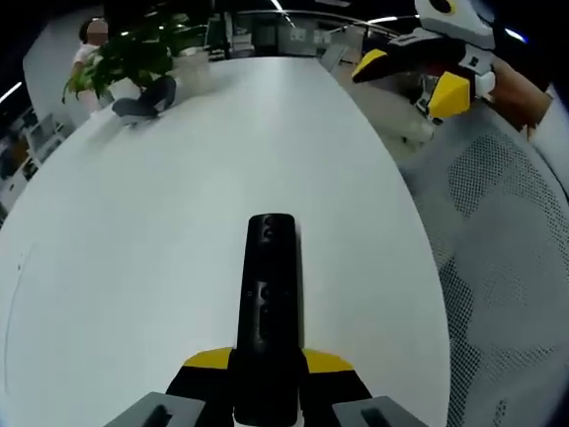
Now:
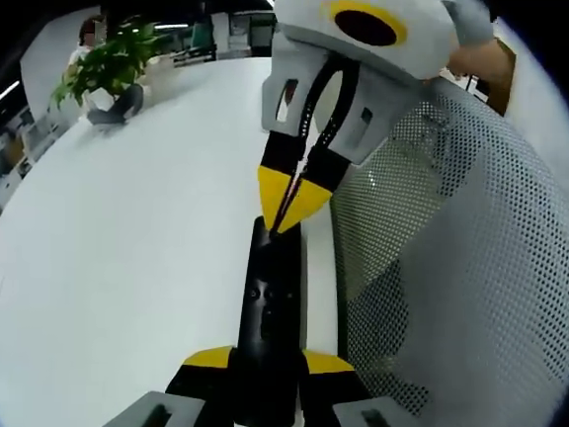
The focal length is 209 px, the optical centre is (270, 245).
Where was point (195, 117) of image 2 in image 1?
[248, 114]
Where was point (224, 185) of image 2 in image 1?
[324, 193]
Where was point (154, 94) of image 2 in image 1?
[189, 87]
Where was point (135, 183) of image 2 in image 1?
[204, 183]
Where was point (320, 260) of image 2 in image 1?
[426, 270]
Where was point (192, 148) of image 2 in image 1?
[265, 148]
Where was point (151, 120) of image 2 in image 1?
[191, 114]
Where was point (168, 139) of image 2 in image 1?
[227, 136]
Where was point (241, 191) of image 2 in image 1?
[344, 201]
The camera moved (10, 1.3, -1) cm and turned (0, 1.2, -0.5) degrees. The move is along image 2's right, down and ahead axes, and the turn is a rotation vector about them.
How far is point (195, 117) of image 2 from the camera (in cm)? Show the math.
Match in image 1: (248, 114)
Lens distortion: too large to triangulate
Estimated depth ≈ 32.7 cm
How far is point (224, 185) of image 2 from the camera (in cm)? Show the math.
Match in image 1: (324, 193)
Lens distortion: small
Corrected for the turn = (324, 193) rotated by (0, -1.2, 0.5) degrees = (320, 194)
Disparity in x = 320 - 224 = 96 px
Pixels from centre = 320 - 270 = 50 px
Depth = (focal length · move right - pixels from centre · move ahead) / disparity = (209 · 10 - 50 · (-1)) / 96 = (2090 - (-50)) / 96 = 2140 / 96 = 22.3 cm
